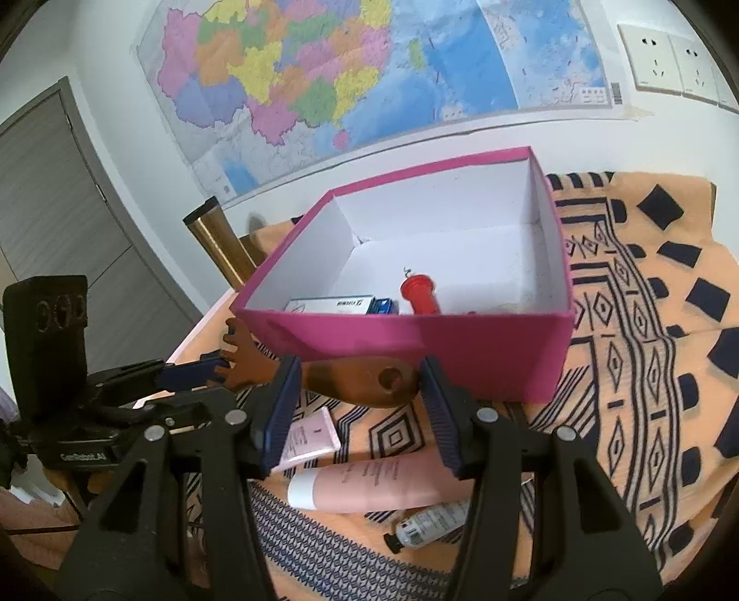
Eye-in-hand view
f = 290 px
**Question:** how far is point (x=436, y=96) from point (x=532, y=334) in real life
(1) 1.6 inches
(2) 12.7 inches
(3) 6.4 inches
(4) 3.2 inches
**Answer:** 2

**Question:** Measured from the camera, is point (x=429, y=214) farther than point (x=535, y=321)?
(1) Yes
(2) No
**Answer:** 1

**Question:** Which object lies further away from the lens, point (x=201, y=292) or point (x=590, y=298)?
(1) point (x=590, y=298)
(2) point (x=201, y=292)
**Answer:** 2

